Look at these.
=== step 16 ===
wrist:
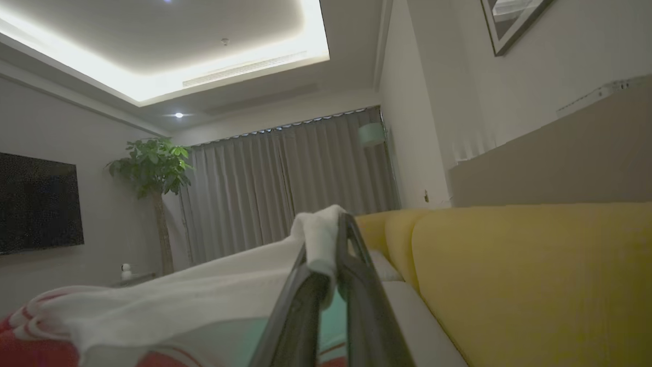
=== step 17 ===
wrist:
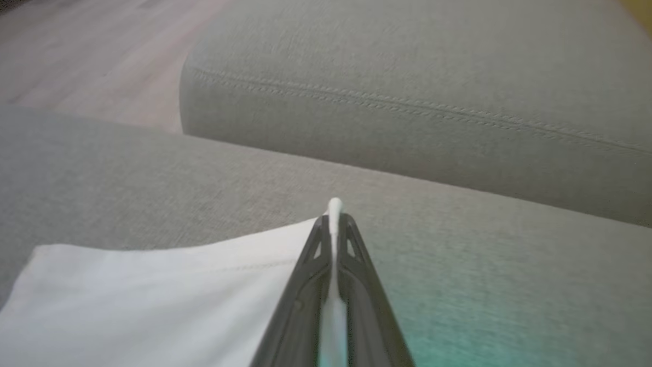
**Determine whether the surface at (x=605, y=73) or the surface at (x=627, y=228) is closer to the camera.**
surface at (x=627, y=228)

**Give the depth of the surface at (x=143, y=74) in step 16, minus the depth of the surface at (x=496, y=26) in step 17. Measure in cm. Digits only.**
262

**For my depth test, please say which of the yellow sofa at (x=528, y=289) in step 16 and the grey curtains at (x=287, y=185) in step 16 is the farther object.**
grey curtains

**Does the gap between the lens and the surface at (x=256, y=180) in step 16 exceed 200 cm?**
Yes.

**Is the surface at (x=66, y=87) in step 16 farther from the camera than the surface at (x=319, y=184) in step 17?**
Yes.

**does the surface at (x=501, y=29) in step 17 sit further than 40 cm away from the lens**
No.

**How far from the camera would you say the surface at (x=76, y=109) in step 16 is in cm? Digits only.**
256

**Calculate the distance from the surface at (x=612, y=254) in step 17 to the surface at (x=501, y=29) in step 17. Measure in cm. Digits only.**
22

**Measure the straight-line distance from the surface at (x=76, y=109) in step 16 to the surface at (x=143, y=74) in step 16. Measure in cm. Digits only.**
71

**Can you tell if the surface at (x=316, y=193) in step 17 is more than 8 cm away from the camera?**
Yes.

